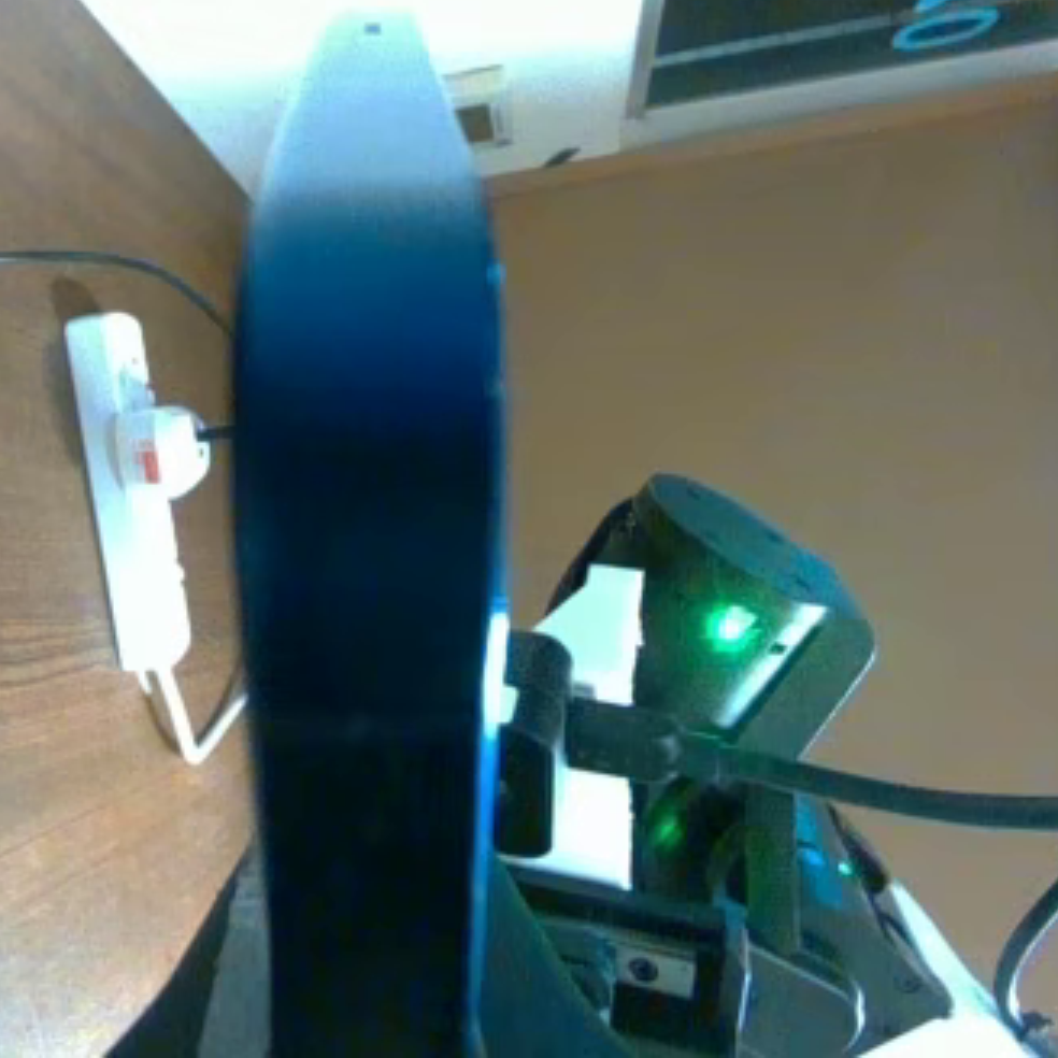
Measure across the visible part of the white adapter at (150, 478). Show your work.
Physical span ≈ 29.4 cm
Edge pixels: (124, 313), (195, 762)
Apparent span = √((195 - 124)² + (762 - 313)²) = 455 px
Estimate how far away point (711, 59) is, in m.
0.903
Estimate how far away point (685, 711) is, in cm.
26.5
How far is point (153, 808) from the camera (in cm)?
62.3
